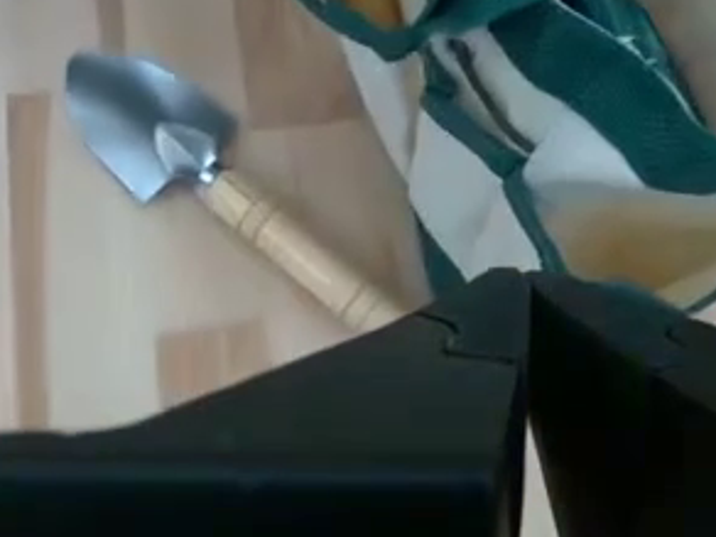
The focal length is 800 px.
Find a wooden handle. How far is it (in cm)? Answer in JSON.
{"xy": [239, 202], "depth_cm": 28.7}
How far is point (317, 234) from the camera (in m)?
0.302
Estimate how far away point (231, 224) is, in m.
0.289
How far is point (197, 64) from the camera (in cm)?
32.0
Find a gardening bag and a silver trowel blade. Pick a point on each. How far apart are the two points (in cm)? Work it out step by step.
Gardening bag: pixel (712, 38), depth ~ 27.6 cm
Silver trowel blade: pixel (131, 99), depth ~ 30.6 cm
Offset in the image plane ~ 21.5 cm
Depth offset = 30.6 - 27.6 = 3.0 cm
Distance = sqrt(offset in the image plane**2 + depth offset**2) = sqrt(21.5**2 + 3.0**2) = 21.7 cm
